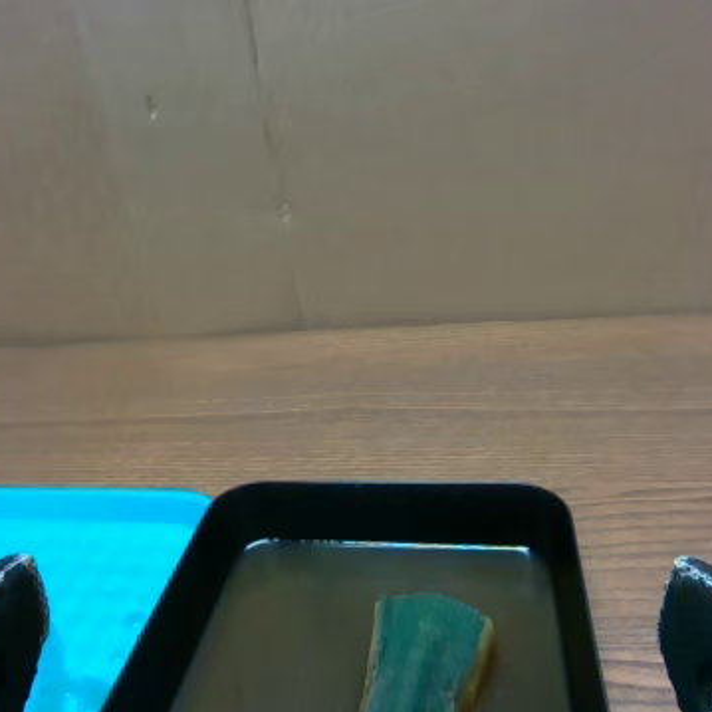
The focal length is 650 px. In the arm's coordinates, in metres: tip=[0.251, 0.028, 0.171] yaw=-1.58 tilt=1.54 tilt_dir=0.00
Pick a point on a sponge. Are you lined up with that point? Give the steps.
Sponge: at (431, 633)
Where the gripper would land if lowered straight down: below the image
Offset right in the image ≈ 0.017 m
Offset up in the image ≈ 0.121 m
Image right, in the arm's axes = (cos(yaw), sin(yaw)) = (cos(-1.58), sin(-1.58)) = (-0.009, -1.000)
Image up, in the arm's axes = (-sin(yaw), cos(yaw)) = (1.000, -0.009)
Move = offset right × image right + offset up × image up = 0.017 × (-0.009, -1.000) + 0.121 × (1.000, -0.009) = (0.121, -0.018) m
New position = tip + move = (0.251, 0.028) + (0.121, -0.018) = (0.372, 0.010) m
Distance to move = √(0.121² + (-0.018)²) = 0.122 m
Lined up (within 0.02 m)? 0.122 ≥ 0.02, so no
